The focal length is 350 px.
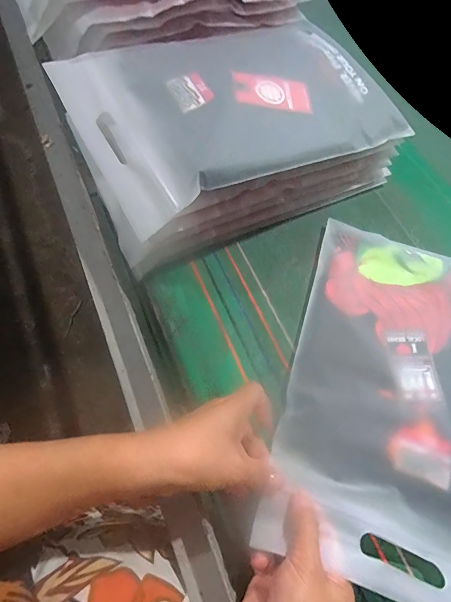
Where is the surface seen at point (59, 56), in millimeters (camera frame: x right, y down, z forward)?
(-197, -290, 422)

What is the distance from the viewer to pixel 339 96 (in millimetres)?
424

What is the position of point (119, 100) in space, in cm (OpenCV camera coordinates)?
(-12.0, -22.8, 40.3)

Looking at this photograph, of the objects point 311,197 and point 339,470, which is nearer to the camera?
point 339,470

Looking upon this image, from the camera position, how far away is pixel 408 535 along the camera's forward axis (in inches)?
12.09

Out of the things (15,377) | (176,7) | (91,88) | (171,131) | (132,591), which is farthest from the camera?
(15,377)

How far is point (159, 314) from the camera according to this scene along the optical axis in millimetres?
413

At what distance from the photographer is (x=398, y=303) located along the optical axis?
1.329ft

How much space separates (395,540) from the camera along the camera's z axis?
0.999ft

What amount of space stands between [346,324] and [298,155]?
192 millimetres

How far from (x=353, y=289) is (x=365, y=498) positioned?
21.4 centimetres

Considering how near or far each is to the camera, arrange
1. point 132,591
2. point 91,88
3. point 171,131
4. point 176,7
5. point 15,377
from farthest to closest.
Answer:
point 15,377
point 176,7
point 91,88
point 171,131
point 132,591

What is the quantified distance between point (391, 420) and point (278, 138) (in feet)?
1.020

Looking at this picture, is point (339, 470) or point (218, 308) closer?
point (339, 470)

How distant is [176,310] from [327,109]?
0.293 metres

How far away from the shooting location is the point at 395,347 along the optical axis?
381 mm

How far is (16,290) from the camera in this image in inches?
50.44

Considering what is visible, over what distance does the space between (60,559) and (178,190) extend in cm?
34.6

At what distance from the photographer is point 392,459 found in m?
0.332

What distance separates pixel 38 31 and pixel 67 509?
0.494 meters

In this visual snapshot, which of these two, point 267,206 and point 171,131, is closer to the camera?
point 171,131

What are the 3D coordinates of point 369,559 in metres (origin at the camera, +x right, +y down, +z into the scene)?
(0.116, 0.207, 0.285)

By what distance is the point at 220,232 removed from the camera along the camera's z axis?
426 millimetres
